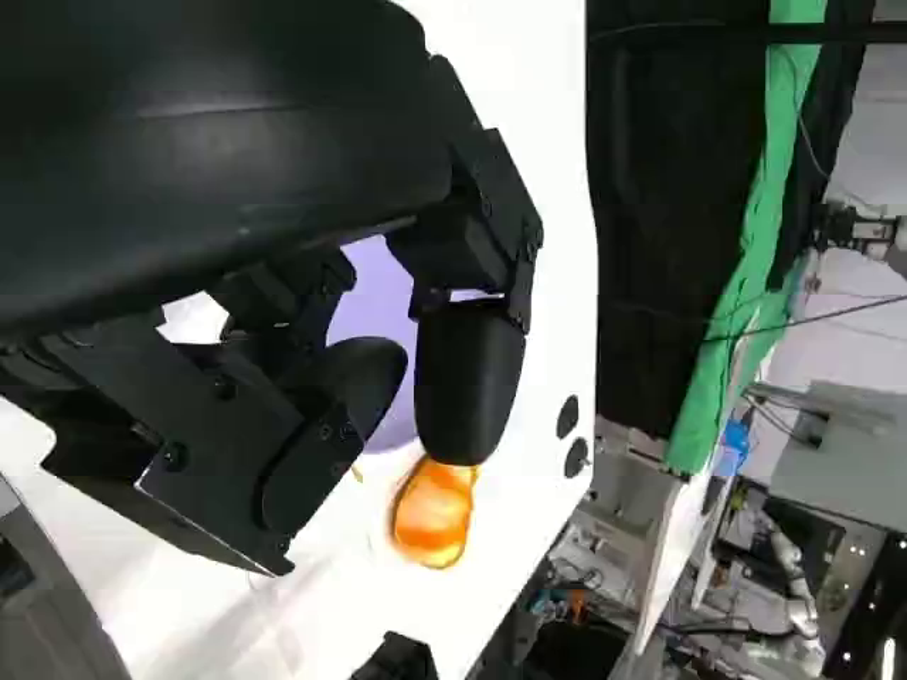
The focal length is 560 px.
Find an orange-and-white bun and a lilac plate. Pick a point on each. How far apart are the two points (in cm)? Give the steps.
Orange-and-white bun: pixel (432, 516), depth: about 42.8 cm
Lilac plate: pixel (370, 289), depth: about 35.2 cm
Offset in the image plane: about 17.1 cm
Depth offset = 42.8 - 35.2 = 7.6 cm
Distance = sqrt(offset in the image plane^2 + depth offset^2) = sqrt(17.1^2 + 7.6^2) = 18.7 cm
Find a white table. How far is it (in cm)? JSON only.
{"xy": [539, 87], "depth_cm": 45.8}
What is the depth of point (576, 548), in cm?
220.3
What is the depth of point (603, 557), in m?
2.162
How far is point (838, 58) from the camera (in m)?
0.904
